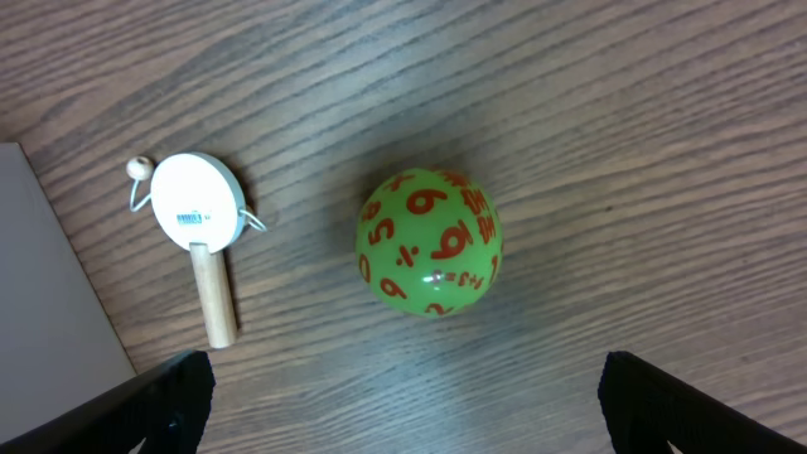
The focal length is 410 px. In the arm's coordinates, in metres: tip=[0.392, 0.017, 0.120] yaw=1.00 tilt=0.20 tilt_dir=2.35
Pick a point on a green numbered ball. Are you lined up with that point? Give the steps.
Green numbered ball: at (430, 227)
Going straight down, the gripper lands at: (393, 277)
Gap right in the picture ≈ 0.014 m
Gap up in the picture ≈ 0.019 m
Picture right, in the arm's axes = (cos(yaw), sin(yaw)) = (cos(1.00), sin(1.00)) = (0.540, 0.841)
Picture up, in the arm's axes = (-sin(yaw), cos(yaw)) = (-0.841, 0.540)
Move = gap right · picture right + gap up · picture up = 0.014 · (0.540, 0.841) + 0.019 · (-0.841, 0.540) = (-0.008, 0.022) m
Goal = tip + move = (0.392, 0.017) + (-0.008, 0.022) = (0.384, 0.039) m
Distance to move = √((-0.008)² + 0.022²) = 0.023 m
Lined up (within 0.02 m)? 0.023 ≥ 0.02, so no
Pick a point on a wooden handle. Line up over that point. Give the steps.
Wooden handle: at (208, 262)
Going straight down, the gripper lands at: (393, 277)
Gap right in the picture ≈ -0.092 m
Gap up in the picture ≈ -0.012 m, after correcting for the viewing angle (in raw pixels, the point is above the landing spot)
Picture right, in the arm's axes = (cos(yaw), sin(yaw)) = (cos(1.00), sin(1.00)) = (0.540, 0.841)
Picture up, in the arm's axes = (-sin(yaw), cos(yaw)) = (-0.841, 0.540)
Move = gap right · picture right + gap up · picture up = -0.092 · (0.540, 0.841) + (-0.012) · (-0.841, 0.540) = (-0.040, -0.084) m
Goal = tip + move = (0.392, 0.017) + (-0.040, -0.084) = (0.352, -0.067) m
Distance to move = √((-0.040)² + (-0.084)²) = 0.093 m
Lined up before the move (within 0.02 m)? 0.093 ≥ 0.02, so no
